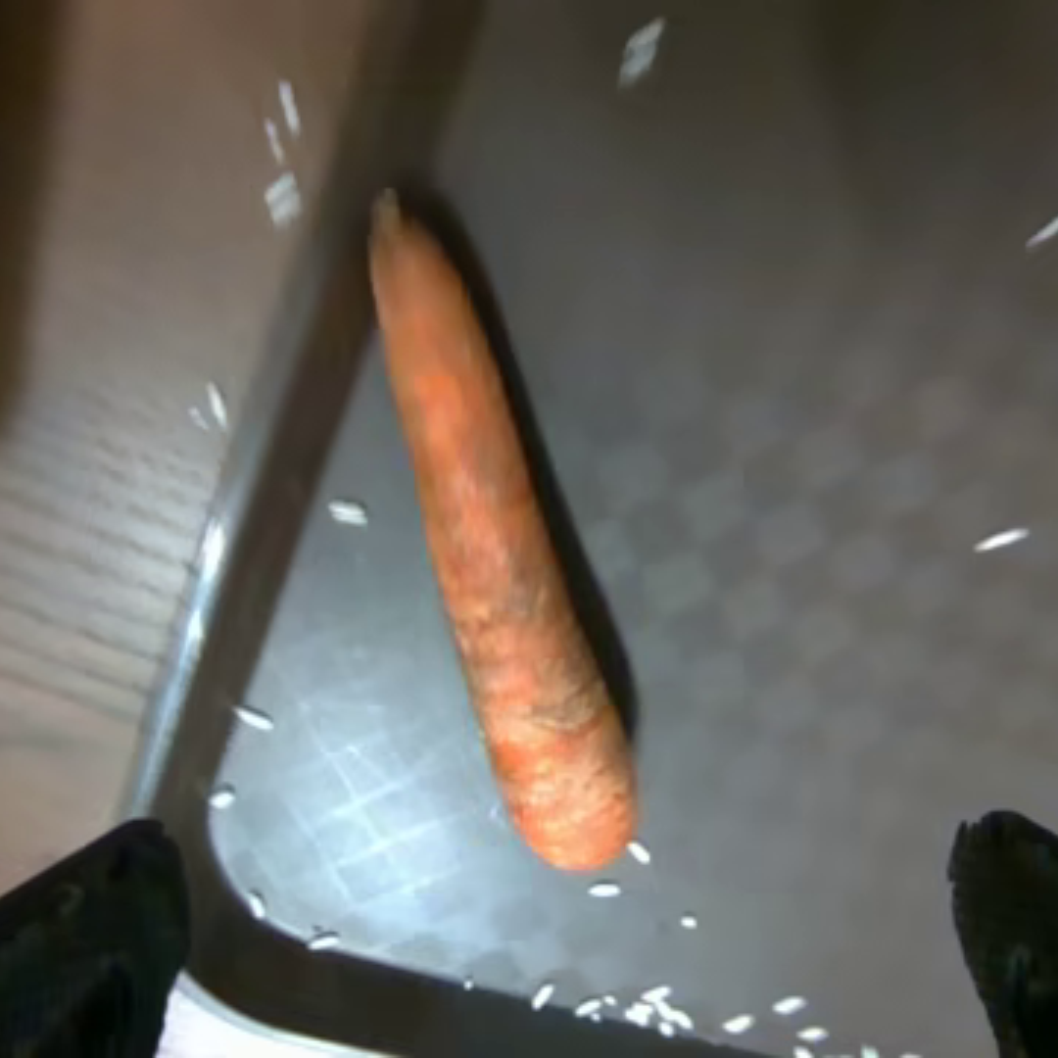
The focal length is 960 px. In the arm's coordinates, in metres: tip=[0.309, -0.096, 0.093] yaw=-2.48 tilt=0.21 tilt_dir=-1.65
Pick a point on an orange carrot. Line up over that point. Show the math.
Orange carrot: pixel (533, 674)
Where the gripper would land: (495, 586)
Gap right in the image ≈ 0.007 m
Gap up in the image ≈ -0.017 m
Image right, in the arm's axes = (cos(yaw), sin(yaw)) = (cos(-2.48), sin(-2.48)) = (-0.789, -0.614)
Image up, in the arm's axes = (-sin(yaw), cos(yaw)) = (0.614, -0.789)
Move = gap right * image right + gap up * image up = 0.007 * (-0.789, -0.614) + (-0.017) * (0.614, -0.789) = (-0.016, 0.009) m
Target = tip + move = (0.309, -0.096) + (-0.016, 0.009) = (0.293, -0.087) m
Distance to move = sqrt((-0.016)^2 + 0.009^2) = 0.018 m
Lined up already (within 0.02 m)? 0.018 < 0.02, so yes
